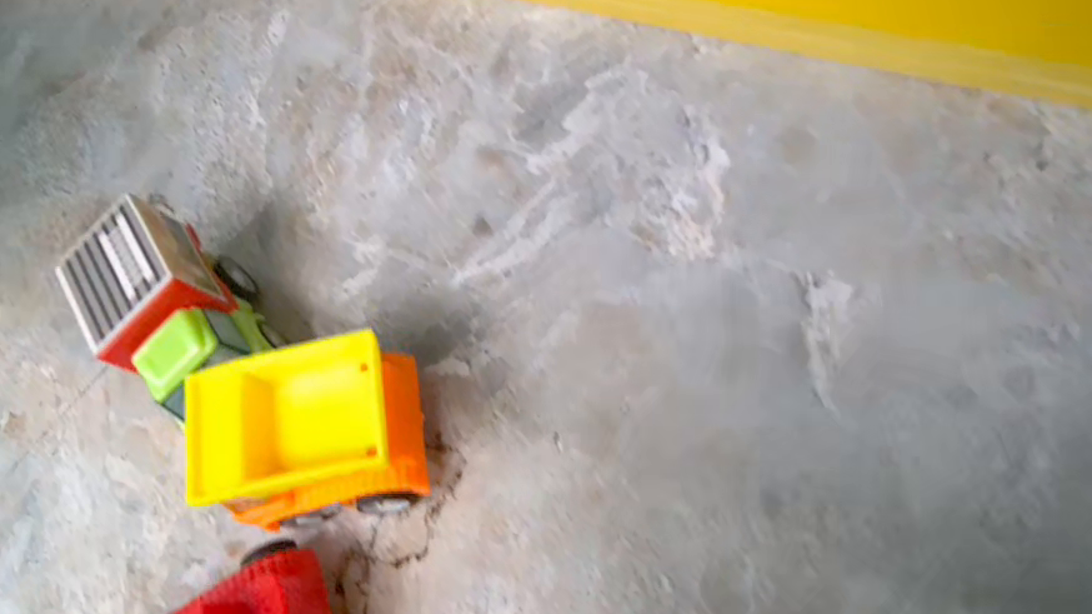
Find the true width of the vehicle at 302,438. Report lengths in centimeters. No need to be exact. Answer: 3 centimeters
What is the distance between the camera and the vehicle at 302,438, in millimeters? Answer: 171 millimeters
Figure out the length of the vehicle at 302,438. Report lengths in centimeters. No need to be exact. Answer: 5 centimeters
